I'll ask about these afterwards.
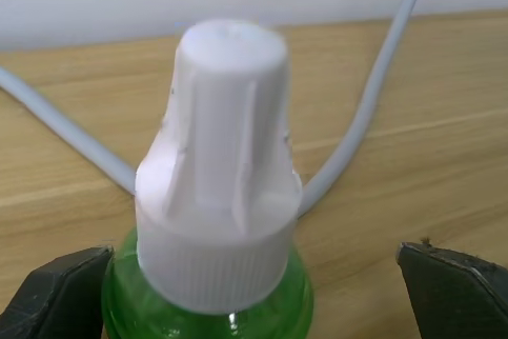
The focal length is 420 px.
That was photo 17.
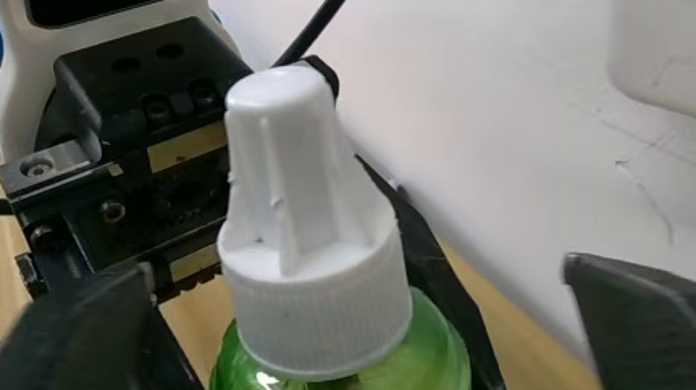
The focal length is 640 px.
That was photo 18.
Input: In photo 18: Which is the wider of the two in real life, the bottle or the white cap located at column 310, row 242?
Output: the bottle
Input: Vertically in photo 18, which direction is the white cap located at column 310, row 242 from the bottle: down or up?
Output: up
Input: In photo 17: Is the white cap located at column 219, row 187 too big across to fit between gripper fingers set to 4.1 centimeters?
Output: no
